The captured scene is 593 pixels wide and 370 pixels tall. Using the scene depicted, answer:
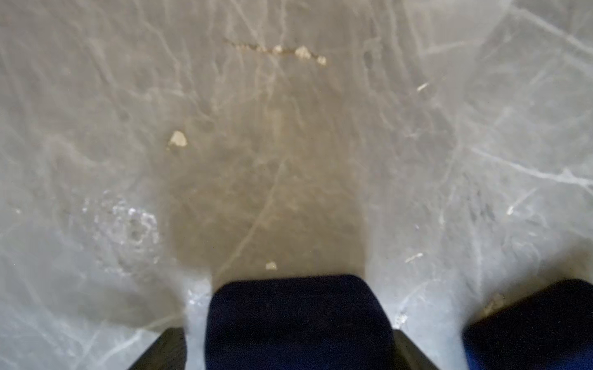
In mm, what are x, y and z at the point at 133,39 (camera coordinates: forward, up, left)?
(71, 36, 44)

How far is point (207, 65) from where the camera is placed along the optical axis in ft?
0.25

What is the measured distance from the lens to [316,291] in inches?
3.70

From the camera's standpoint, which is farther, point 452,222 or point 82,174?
point 452,222

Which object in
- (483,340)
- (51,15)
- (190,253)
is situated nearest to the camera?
(51,15)

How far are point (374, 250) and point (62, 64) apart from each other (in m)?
0.11

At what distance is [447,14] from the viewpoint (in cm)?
8.6

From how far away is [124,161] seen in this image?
79 mm

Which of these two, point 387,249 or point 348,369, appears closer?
point 348,369

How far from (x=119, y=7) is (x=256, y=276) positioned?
0.281 feet

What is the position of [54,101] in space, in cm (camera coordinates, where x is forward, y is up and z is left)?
(7.2, 2.2, 6.6)

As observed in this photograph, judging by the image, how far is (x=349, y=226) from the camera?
10.0 centimetres

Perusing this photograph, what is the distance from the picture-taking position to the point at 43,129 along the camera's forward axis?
0.239 feet

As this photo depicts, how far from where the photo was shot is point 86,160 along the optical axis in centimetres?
7.7

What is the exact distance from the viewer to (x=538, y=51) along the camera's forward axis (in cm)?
9.5

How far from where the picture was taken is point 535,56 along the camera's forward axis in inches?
3.74

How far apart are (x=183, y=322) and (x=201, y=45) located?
3.48 inches

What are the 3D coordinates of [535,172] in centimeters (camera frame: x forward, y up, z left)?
(10.9, 0.4, -8.8)

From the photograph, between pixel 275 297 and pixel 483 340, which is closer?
pixel 275 297

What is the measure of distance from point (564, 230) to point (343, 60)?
0.11 m

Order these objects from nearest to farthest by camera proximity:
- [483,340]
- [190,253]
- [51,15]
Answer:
[51,15]
[190,253]
[483,340]

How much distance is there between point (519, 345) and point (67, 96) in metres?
0.17

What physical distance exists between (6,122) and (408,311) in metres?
0.15
